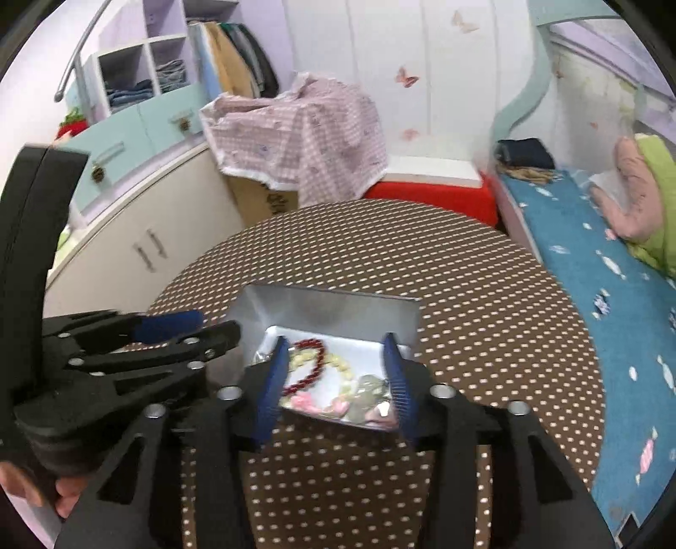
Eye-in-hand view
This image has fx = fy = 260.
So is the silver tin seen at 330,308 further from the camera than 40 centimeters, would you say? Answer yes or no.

No.

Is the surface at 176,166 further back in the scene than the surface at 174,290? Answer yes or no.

Yes.

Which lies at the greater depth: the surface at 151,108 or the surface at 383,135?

The surface at 383,135.

